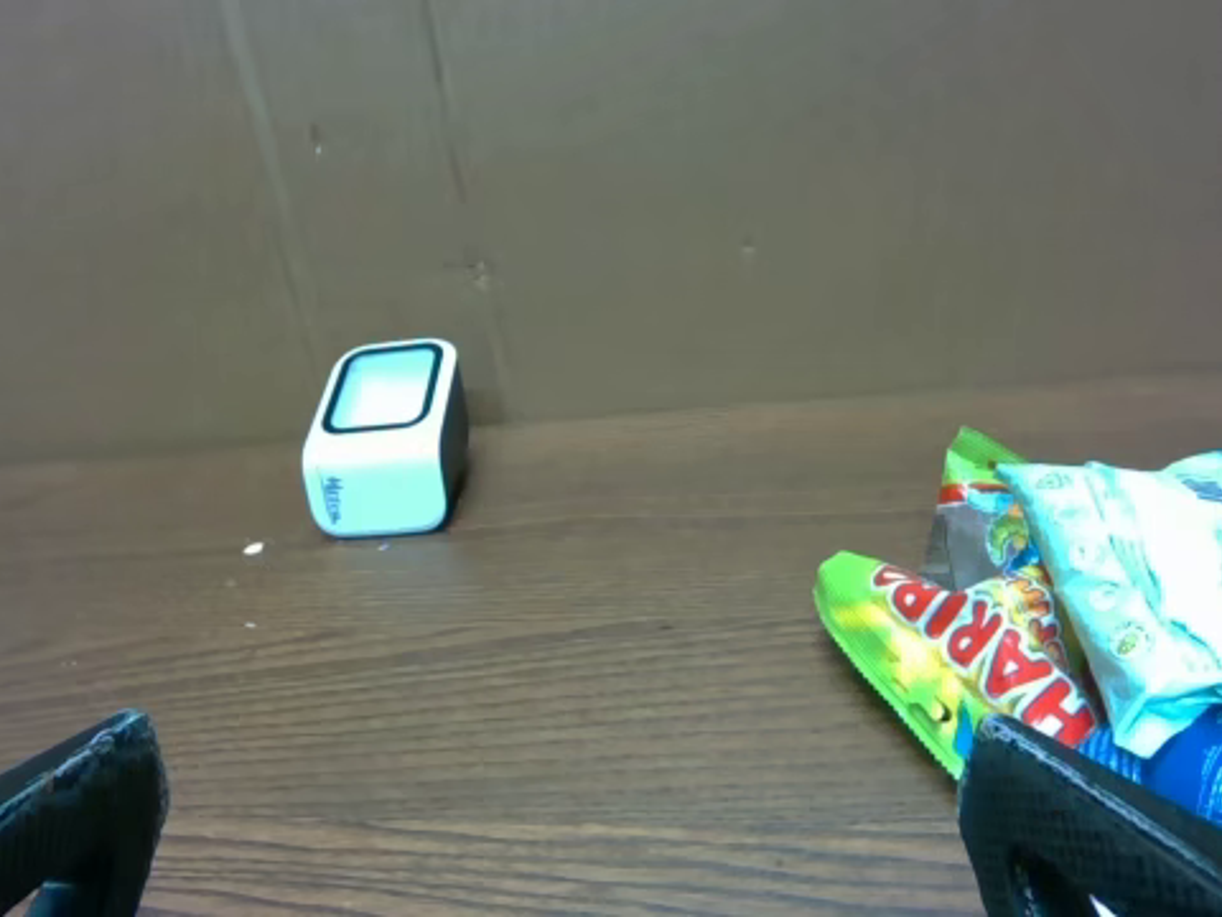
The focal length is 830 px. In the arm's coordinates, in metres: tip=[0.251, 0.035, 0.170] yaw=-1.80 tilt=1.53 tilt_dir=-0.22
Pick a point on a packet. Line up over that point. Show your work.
Packet: pixel (1195, 632)
Where the gripper would land: below the image
Error right in the image ~ 0.173 m
Error up in the image ~ 0.126 m
Image right, in the arm's axes = (cos(yaw), sin(yaw)) = (cos(-1.80), sin(-1.80)) = (-0.227, -0.974)
Image up, in the arm's axes = (-sin(yaw), cos(yaw)) = (0.974, -0.227)
Move = error right * image right + error up * image up = 0.173 * (-0.227, -0.974) + 0.126 * (0.974, -0.227) = (0.083, -0.197) m
Target = tip + move = (0.251, 0.035) + (0.083, -0.197) = (0.334, -0.162) m
Length of the move = sqrt(0.083**2 + (-0.197)**2) = 0.214 m
Lined up already (within 0.02 m)? 0.214 >= 0.02, so no
